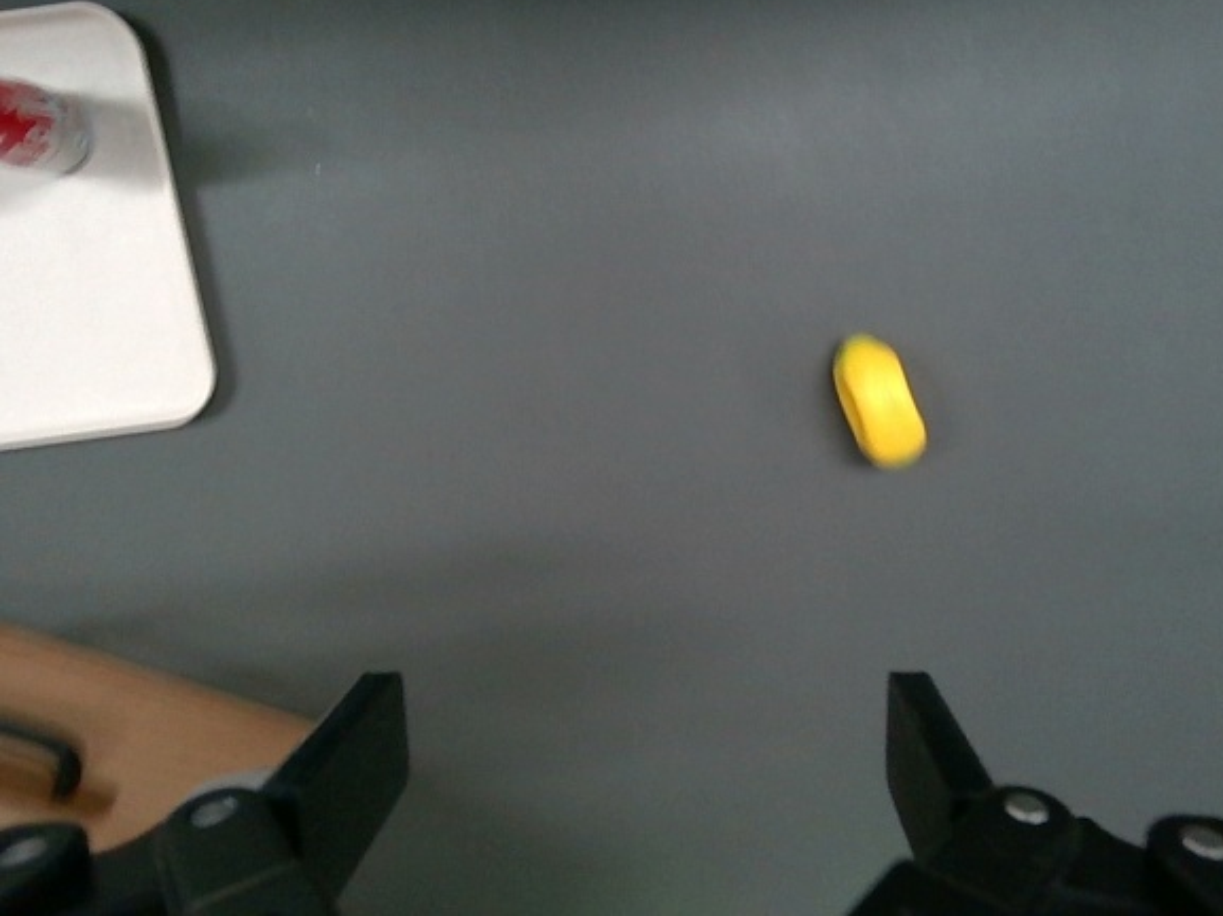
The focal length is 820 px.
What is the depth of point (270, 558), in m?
0.57
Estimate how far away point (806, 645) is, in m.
0.59
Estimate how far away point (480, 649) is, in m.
0.58
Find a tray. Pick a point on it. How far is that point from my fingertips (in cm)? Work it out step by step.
Where the fingertips would meet: pixel (636, 689), depth ≈ 15.5 cm
Tray: pixel (107, 302), depth ≈ 53.7 cm
Forward = object depth − fingertip depth = 53.7 − 15.5 = 38.2 cm
Right of the fingertips ≈ -37.6 cm
Down from the fingertips ≈ -12.4 cm
Distance = √(forward² + right² + down²) = √(38.2² + (-37.6)² + (-12.4)²) = 55.0 cm
